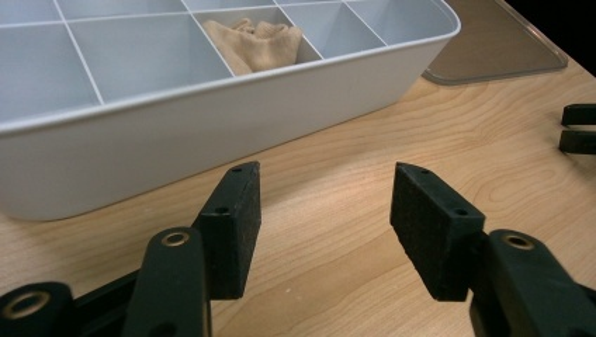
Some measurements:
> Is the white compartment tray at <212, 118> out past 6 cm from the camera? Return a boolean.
True
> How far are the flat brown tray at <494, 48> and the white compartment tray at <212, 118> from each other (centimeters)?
Approx. 42.4 cm.
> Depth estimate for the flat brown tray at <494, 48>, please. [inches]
Approx. 15.9 in.
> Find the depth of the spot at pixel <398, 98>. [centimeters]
Approx. 26.7 cm.
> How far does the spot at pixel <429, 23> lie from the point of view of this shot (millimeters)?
Approx. 239 mm.
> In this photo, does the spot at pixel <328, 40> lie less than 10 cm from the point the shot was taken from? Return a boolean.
False
